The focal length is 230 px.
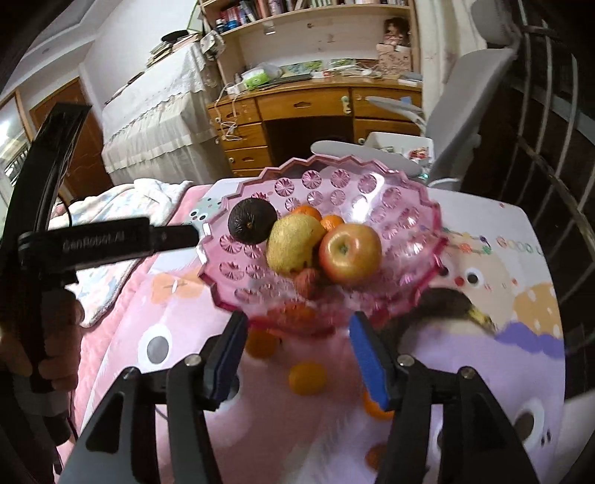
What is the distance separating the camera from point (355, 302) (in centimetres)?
20.8

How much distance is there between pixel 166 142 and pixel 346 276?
1.609 metres

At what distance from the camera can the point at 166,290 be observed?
1.006ft

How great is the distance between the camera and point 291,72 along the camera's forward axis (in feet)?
3.968

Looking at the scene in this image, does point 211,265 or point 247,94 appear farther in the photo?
point 247,94

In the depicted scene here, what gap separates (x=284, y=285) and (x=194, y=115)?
141.2cm

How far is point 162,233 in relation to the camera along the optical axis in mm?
131

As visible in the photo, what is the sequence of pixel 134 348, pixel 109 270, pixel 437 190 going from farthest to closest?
pixel 109 270 → pixel 437 190 → pixel 134 348

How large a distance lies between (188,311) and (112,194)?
1161 millimetres

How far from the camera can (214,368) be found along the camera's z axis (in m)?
0.075

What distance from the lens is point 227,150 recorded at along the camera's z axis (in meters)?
1.300

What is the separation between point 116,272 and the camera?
547 millimetres

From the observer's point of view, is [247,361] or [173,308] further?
[173,308]

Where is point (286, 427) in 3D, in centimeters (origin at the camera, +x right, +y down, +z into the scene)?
(-1.2, 16.2, 17.2)

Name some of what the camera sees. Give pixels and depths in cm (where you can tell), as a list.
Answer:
- pink bowl (394, 197): 27.3 cm
- cartoon-print tablecloth (502, 365)

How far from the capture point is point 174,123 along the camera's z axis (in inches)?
43.50

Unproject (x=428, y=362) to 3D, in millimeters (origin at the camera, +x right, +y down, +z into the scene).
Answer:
(130, 106, 183)

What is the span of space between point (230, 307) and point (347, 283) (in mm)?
112
